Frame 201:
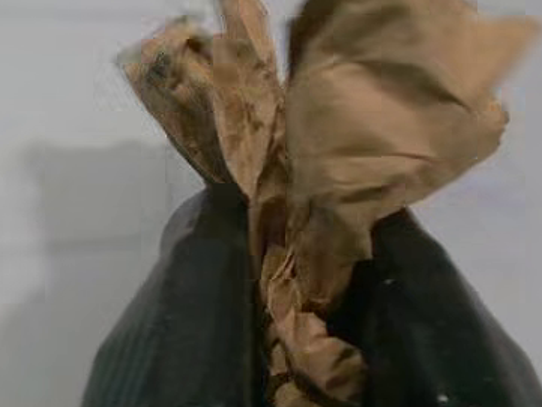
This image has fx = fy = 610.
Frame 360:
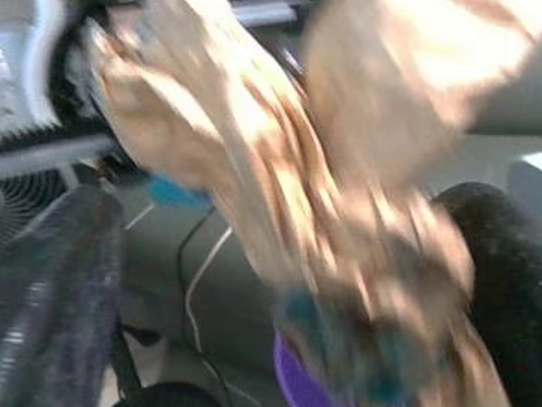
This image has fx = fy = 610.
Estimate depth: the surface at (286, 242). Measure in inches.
3.1 inches
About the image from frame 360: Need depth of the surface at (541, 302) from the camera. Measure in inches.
2.7 inches
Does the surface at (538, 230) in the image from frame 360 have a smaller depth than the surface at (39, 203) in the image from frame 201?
yes
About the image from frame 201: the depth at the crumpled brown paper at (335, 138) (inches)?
2.9 inches
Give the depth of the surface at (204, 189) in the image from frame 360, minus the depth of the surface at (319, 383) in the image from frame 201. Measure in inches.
1.1 inches
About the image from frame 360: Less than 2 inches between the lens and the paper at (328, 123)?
no
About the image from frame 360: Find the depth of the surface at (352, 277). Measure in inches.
3.0 inches
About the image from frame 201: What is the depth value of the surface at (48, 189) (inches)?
6.2 inches
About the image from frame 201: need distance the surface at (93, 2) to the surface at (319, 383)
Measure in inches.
8.2 inches
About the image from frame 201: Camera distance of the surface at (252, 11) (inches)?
3.6 inches
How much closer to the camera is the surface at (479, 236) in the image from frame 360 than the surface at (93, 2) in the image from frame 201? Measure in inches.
6.0 inches
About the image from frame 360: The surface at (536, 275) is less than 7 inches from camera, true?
yes
